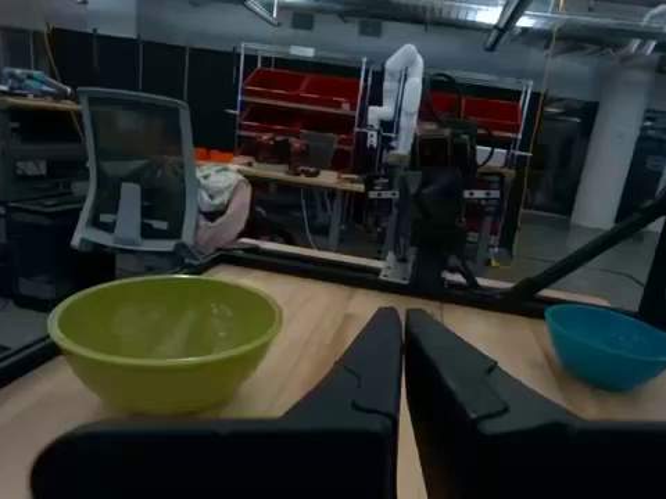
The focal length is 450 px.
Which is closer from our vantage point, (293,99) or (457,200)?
(457,200)

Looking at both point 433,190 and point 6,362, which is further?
point 433,190

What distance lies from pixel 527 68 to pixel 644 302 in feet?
14.56

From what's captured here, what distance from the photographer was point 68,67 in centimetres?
454.0

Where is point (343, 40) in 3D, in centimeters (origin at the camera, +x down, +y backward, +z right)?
(-211.5, -456.1, 11.0)

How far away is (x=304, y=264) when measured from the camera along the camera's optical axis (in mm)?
829

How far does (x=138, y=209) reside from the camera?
2.01 metres

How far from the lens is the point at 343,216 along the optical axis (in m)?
3.49

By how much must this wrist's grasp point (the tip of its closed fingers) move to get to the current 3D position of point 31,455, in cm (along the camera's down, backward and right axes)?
(12.9, -23.1, -23.7)

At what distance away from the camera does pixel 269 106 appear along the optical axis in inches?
149.86

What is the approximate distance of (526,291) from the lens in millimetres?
738

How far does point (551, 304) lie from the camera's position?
737 millimetres

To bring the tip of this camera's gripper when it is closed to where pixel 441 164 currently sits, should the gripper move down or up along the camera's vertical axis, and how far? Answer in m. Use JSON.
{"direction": "up", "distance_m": 0.134}

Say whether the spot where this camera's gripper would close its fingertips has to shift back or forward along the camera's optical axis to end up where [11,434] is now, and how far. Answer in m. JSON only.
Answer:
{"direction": "forward", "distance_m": 0.250}

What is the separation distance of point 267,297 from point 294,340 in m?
0.12

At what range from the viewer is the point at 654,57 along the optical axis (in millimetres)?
4263

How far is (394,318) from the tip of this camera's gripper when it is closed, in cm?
1.1

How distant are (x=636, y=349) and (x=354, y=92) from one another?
3474mm

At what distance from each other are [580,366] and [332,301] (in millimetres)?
356

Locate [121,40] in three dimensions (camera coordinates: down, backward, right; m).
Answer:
(-2.035, -4.542, -2.053)

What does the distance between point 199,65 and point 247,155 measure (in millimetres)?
1558

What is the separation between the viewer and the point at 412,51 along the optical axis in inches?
92.44

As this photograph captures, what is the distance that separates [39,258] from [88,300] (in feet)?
7.62

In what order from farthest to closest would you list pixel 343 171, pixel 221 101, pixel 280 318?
1. pixel 221 101
2. pixel 343 171
3. pixel 280 318

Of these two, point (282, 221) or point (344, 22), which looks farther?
point (344, 22)

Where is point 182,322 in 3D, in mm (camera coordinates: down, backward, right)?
(76, -480, -156)

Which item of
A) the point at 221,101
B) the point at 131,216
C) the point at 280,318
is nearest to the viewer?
the point at 280,318
